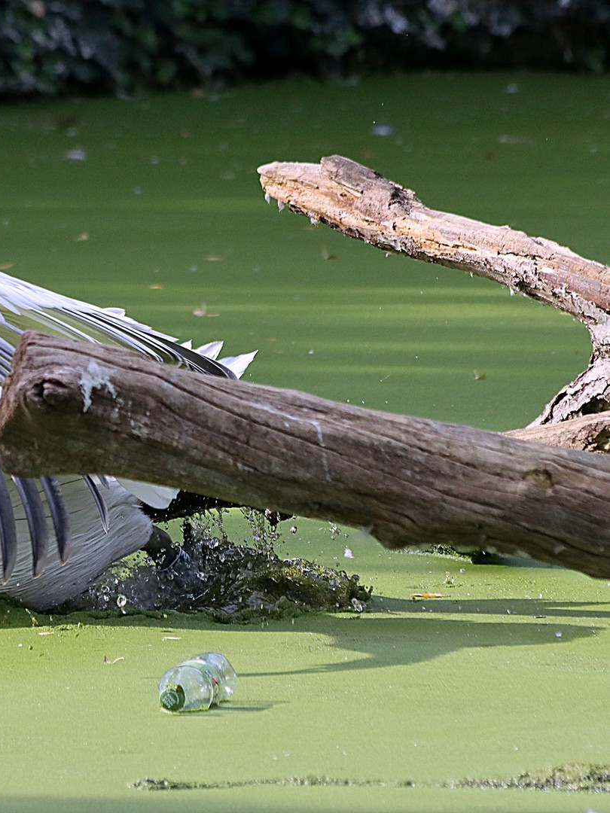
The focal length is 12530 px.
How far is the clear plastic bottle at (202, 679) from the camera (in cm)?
1576.0
